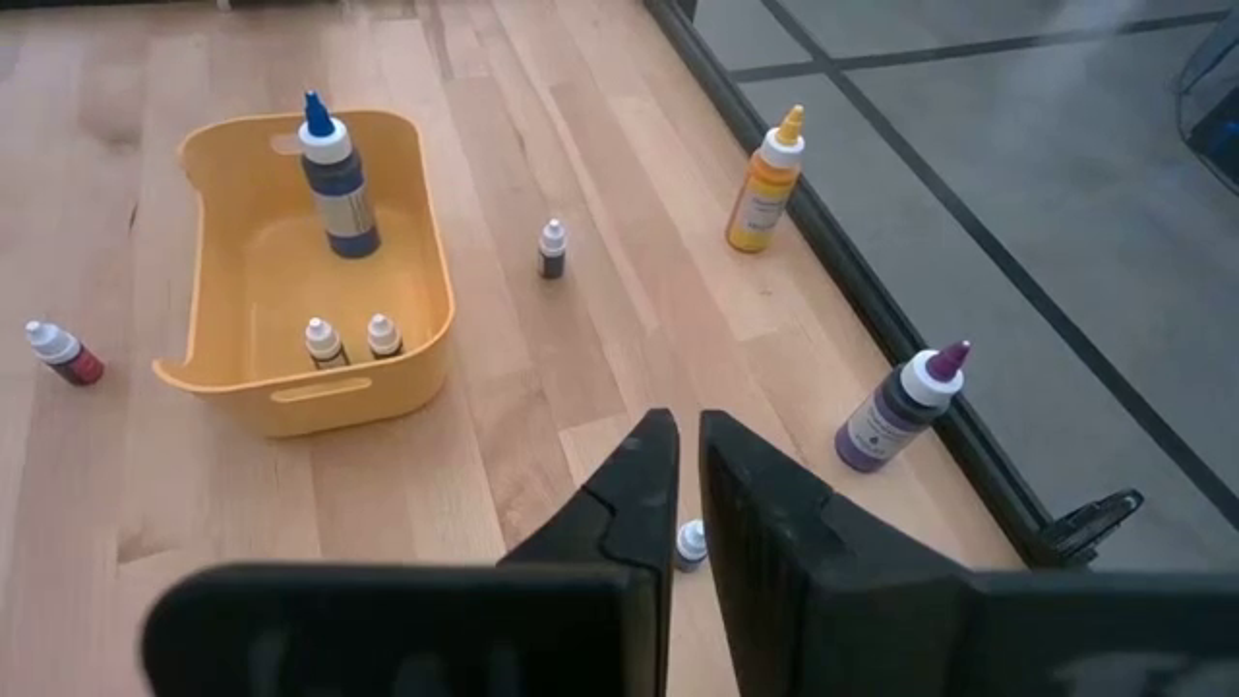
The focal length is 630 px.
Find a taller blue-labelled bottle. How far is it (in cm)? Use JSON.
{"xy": [330, 155], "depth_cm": 37.4}
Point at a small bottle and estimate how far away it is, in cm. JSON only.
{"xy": [62, 351], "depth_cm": 34.5}
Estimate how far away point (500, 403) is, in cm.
39.2
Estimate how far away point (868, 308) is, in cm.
46.0
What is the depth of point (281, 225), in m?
0.443
